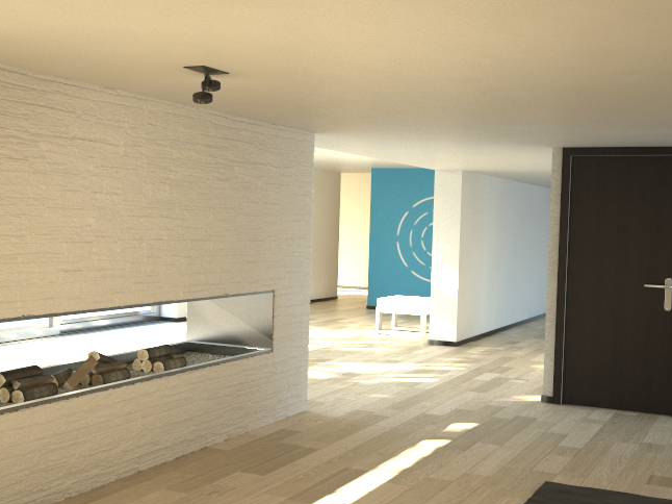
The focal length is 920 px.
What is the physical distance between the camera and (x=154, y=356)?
550cm

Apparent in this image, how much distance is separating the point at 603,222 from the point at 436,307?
11.9ft

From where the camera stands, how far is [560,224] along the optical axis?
22.9 ft

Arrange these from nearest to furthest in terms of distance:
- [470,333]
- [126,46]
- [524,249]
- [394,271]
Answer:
[126,46] → [470,333] → [524,249] → [394,271]

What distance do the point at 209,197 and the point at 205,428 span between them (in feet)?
4.41

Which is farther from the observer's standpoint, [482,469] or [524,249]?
[524,249]

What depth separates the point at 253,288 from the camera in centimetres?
579

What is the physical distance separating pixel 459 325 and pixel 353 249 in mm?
8571

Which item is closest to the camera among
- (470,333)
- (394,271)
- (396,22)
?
(396,22)

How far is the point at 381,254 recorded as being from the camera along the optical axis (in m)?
14.3

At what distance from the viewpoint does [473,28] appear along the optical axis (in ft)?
9.49

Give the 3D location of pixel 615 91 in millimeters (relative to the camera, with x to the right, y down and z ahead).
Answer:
(1238, -712, 4090)

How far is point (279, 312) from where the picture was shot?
611 centimetres

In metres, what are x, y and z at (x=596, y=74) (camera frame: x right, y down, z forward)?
(1.04, -0.70, 3.67)

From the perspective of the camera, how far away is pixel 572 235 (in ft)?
22.9

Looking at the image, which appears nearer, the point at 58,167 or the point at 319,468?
the point at 58,167

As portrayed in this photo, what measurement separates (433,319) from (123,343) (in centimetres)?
339

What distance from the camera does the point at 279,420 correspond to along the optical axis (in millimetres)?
6172

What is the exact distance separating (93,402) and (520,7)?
2.90 m

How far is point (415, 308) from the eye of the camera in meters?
11.0

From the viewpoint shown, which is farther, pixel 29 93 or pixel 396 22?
pixel 29 93

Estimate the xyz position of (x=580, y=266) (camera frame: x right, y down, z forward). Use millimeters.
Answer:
(1852, 107, 6960)

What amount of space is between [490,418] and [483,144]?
6.63 feet
